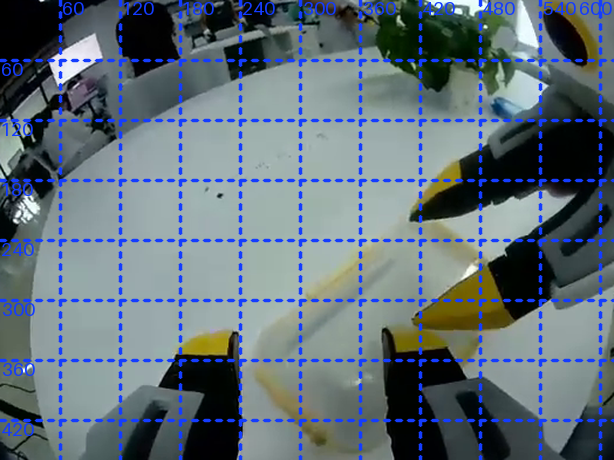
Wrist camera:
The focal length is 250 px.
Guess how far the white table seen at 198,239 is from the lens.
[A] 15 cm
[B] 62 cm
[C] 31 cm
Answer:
C
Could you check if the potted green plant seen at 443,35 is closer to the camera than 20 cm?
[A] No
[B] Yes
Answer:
A
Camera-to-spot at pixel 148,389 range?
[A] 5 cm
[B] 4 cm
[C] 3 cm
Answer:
A
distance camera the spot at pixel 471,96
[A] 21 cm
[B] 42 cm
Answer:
B
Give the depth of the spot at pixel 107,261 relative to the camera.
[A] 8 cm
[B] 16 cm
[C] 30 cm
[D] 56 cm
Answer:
C
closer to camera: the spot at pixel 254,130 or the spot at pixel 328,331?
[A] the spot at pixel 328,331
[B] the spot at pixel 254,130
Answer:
A
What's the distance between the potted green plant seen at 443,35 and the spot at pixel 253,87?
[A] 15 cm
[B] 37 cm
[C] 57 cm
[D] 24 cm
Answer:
C
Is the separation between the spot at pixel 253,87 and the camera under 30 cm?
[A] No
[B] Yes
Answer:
A
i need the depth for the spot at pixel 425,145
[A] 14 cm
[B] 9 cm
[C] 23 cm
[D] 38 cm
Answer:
D
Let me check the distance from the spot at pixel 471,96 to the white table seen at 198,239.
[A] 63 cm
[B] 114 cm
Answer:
A
